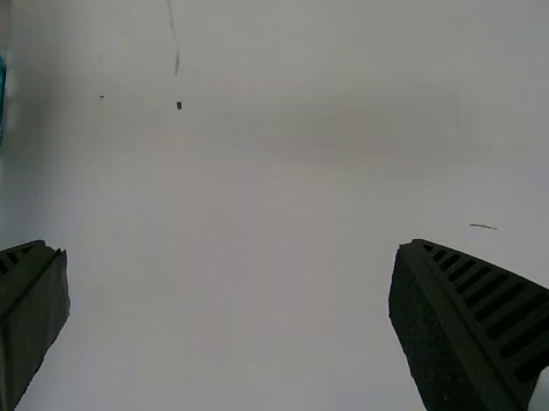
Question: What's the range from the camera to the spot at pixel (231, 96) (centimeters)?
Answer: 35.4 centimeters.

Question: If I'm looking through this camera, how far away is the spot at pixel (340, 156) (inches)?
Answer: 14.0 inches.

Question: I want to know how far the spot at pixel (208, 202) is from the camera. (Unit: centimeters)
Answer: 33.2 centimeters.

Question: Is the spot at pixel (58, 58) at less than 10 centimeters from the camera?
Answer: No.

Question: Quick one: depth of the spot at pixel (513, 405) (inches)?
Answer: 2.7 inches.

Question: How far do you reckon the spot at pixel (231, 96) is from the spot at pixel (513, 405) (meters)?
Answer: 0.316 meters.

